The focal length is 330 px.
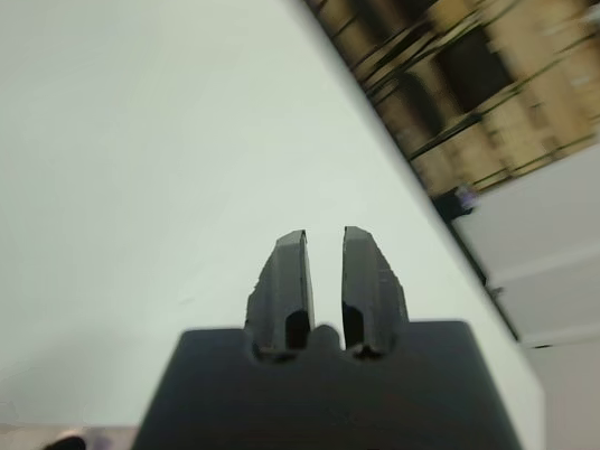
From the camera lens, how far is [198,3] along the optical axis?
0.36 m

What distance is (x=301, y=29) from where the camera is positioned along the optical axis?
0.50 m

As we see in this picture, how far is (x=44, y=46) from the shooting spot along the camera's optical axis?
22.5 centimetres

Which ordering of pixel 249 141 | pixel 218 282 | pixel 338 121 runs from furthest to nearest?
pixel 338 121
pixel 249 141
pixel 218 282

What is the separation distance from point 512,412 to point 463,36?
237.1 cm

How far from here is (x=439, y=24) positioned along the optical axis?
219.9 centimetres

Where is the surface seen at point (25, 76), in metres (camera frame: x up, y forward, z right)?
(0.085, 0.208, -0.157)

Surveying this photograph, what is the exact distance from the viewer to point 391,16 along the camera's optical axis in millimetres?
2210

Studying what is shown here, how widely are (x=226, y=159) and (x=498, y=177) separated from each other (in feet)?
8.37

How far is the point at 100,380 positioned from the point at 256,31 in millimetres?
388

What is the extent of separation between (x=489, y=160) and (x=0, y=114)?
8.710ft

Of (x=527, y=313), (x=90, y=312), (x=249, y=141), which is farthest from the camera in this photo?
(x=527, y=313)

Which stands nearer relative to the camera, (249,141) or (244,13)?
(249,141)

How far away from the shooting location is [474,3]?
7.016 ft

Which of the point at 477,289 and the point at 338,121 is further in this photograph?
the point at 477,289

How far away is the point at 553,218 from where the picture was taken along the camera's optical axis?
6.902 ft

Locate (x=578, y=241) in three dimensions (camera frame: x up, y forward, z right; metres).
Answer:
(-0.101, 2.031, 1.840)

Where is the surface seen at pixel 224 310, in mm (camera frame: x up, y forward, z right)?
(-56, 219, -49)

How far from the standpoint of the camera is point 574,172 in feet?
6.61

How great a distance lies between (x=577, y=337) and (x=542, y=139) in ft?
4.61

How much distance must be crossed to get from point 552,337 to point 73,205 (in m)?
2.92

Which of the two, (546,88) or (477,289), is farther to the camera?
(546,88)

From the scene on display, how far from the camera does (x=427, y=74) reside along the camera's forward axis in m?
2.32
